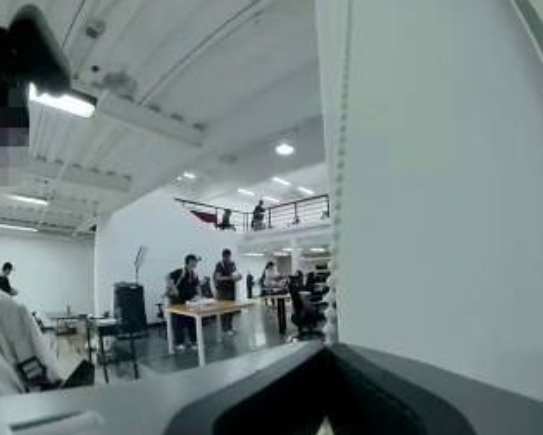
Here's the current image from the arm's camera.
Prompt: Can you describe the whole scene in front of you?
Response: I see a large, bright indoor space with white walls, a high white ceiling and several lights. Two people in dark clothes and caps stand at a wooden-topped table, with more people and desks behind them and an upper level with a railing. Close to me are a pale panel with a beaded cord along its edge and a dark gripper-like shape at the bottom.

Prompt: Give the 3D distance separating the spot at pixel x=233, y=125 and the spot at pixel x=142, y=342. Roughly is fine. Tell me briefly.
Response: They're about 11 ft apart.

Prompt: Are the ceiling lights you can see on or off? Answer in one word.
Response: On

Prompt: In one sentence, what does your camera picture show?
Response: It shows a spacious white workspace where people are standing around tables, beneath a railed upper level, with a large pale panel close by on the right.

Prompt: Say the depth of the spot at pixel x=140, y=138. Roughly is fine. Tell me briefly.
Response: Roughly 8 ft.

